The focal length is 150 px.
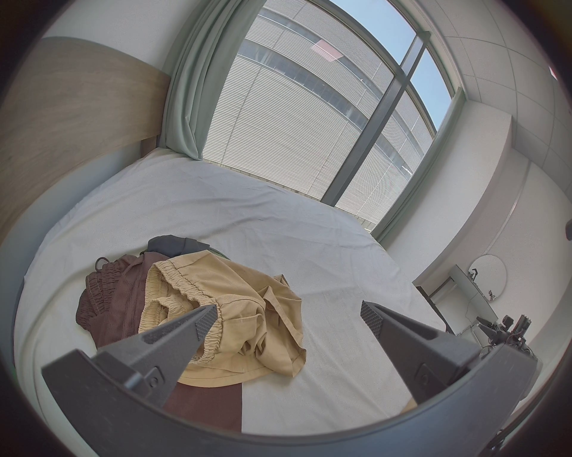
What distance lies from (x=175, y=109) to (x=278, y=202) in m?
0.862

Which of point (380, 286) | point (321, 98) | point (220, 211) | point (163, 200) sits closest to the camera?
point (163, 200)

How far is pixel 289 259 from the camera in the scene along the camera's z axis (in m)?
0.559

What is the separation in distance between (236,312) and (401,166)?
2.203 meters

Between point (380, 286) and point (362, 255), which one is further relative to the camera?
point (362, 255)

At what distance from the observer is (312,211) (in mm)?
1120

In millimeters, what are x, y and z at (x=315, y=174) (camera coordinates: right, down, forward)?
(296, -537, 1454)

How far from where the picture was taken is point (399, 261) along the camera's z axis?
174.3 cm

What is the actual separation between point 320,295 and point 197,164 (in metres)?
0.984

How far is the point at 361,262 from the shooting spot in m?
0.829

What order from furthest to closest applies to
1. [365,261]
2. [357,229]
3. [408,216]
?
[408,216], [357,229], [365,261]

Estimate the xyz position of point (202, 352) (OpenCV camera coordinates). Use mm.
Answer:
(-108, 160, 150)

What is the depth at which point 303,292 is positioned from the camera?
458 millimetres

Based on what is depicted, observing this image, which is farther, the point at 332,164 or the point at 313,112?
the point at 332,164

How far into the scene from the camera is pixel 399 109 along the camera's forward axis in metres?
1.119

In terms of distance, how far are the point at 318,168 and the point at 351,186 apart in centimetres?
41.7

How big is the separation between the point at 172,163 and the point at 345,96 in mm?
1446

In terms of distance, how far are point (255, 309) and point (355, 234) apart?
3.764ft

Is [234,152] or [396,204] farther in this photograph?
[396,204]

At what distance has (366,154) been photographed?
1307 mm

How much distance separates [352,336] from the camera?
394 mm

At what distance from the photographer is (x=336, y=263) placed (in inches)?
27.02

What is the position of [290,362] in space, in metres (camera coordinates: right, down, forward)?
(0.008, 0.258, 0.239)
